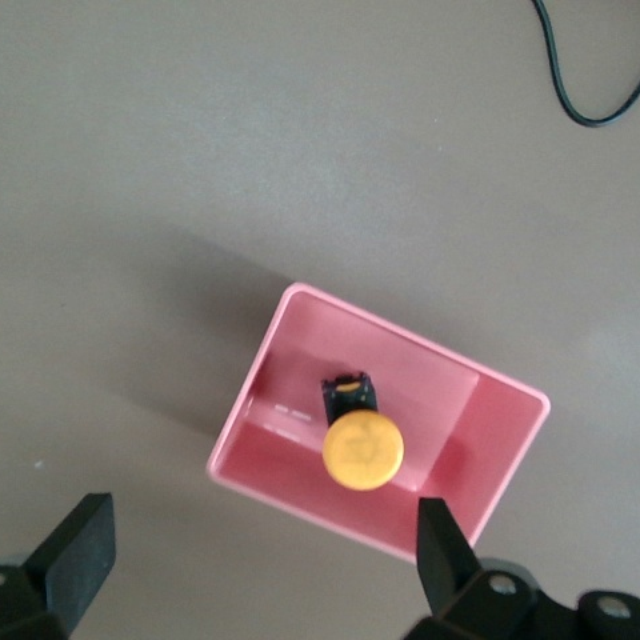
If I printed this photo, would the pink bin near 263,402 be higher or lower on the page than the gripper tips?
higher
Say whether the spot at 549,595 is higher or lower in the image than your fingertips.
lower
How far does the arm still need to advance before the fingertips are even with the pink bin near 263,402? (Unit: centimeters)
16.0 centimeters
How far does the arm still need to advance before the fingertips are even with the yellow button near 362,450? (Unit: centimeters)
8.1 centimeters
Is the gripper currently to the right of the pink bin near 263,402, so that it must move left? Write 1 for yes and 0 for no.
1
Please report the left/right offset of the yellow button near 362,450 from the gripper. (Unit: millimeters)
39 millimeters to the right
